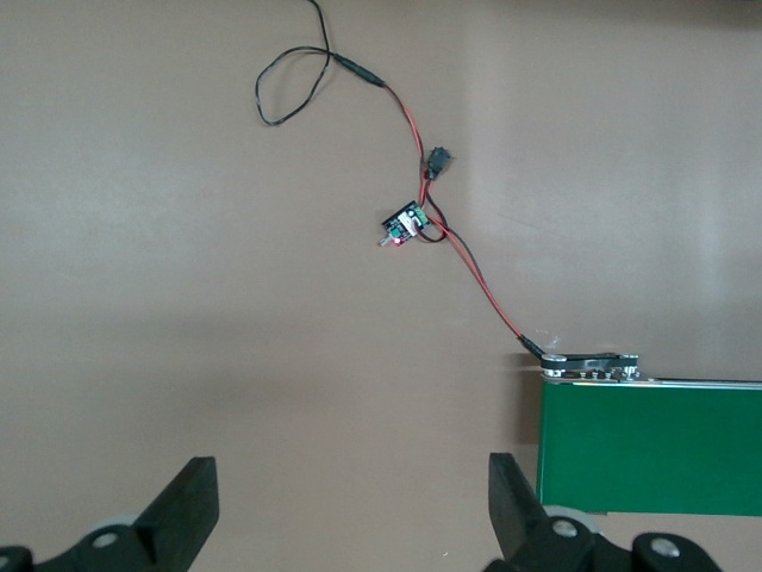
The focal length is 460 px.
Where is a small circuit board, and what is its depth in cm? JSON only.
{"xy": [403, 225], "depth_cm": 56.2}
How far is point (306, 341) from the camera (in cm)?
58.2
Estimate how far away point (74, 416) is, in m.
0.589
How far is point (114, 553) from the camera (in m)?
0.098
